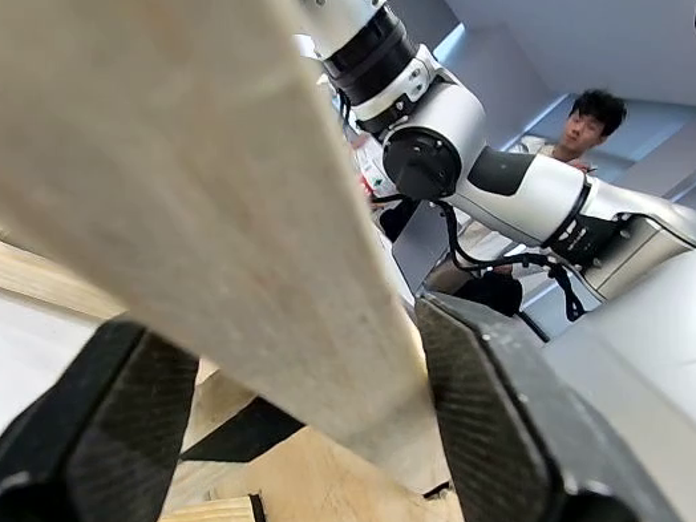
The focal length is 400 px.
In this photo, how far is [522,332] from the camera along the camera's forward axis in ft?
0.236

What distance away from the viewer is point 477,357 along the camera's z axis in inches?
2.70

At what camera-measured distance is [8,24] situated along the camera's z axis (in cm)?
7.3

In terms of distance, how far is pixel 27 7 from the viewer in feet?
0.247

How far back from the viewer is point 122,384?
2.46 inches

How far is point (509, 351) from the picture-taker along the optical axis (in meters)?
0.066

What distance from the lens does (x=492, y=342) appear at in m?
0.069
